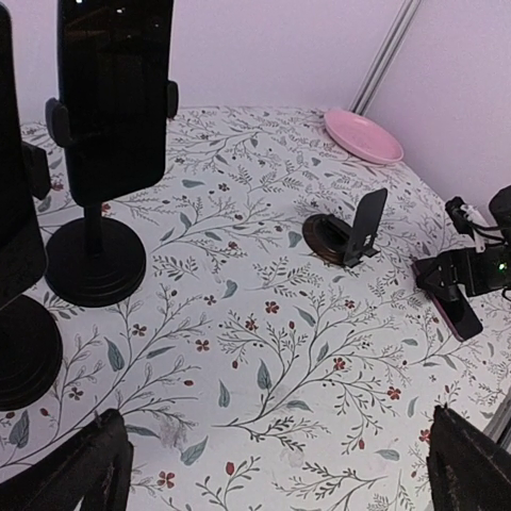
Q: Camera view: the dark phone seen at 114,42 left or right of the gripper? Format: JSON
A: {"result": "left"}
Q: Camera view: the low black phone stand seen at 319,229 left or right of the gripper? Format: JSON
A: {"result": "right"}
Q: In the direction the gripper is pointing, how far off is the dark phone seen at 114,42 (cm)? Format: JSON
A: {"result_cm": 13.7}
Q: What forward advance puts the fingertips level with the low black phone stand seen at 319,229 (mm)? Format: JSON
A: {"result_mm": 400}
